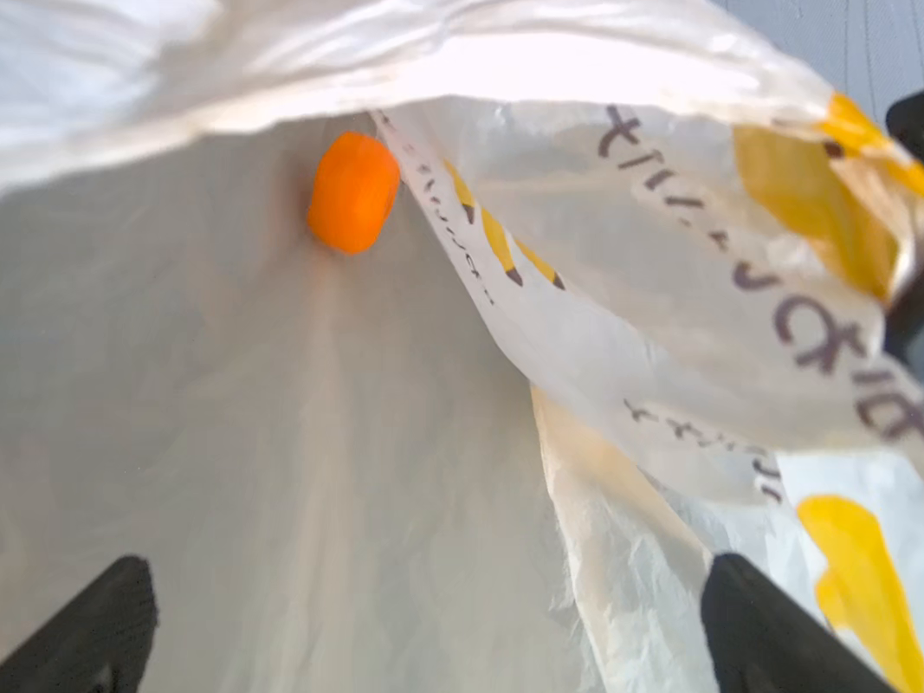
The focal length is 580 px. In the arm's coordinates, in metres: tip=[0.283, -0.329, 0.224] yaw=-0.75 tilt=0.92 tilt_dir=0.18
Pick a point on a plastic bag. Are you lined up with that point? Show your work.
Plastic bag: pixel (41, 359)
Going straight down, the gripper lands at: (121, 486)
Gap right in the image ~ -0.036 m
Gap up in the image ~ 0.050 m
Image right, in the arm's axes = (cos(yaw), sin(yaw)) = (cos(-0.75), sin(-0.75)) = (0.732, -0.682)
Image up, in the arm's axes = (-sin(yaw), cos(yaw)) = (0.682, 0.732)
Move = gap right * image right + gap up * image up = -0.036 * (0.732, -0.682) + 0.050 * (0.682, 0.732) = (0.008, 0.061) m
Goal = tip + move = (0.283, -0.329) + (0.008, 0.061) = (0.291, -0.268) m
Distance to move = sqrt(0.008**2 + 0.061**2) = 0.062 m
Lined up (within 0.02 m)? 0.062 >= 0.02, so no
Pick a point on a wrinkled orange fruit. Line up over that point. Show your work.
Wrinkled orange fruit: pixel (358, 218)
Going straight down, the gripper lands at: (121, 486)
Gap right in the image ~ 0.099 m
Gap up in the image ~ 0.126 m
Image right, in the arm's axes = (cos(yaw), sin(yaw)) = (cos(-0.75), sin(-0.75)) = (0.732, -0.682)
Image up, in the arm's axes = (-sin(yaw), cos(yaw)) = (0.682, 0.732)
Move = gap right * image right + gap up * image up = 0.099 * (0.732, -0.682) + 0.126 * (0.682, 0.732) = (0.158, 0.025) m
Goal = tip + move = (0.283, -0.329) + (0.158, 0.025) = (0.441, -0.304) m
Distance to move = sqrt(0.158**2 + 0.025**2) = 0.160 m
Already lined up (within 0.02 m)? 0.160 >= 0.02, so no
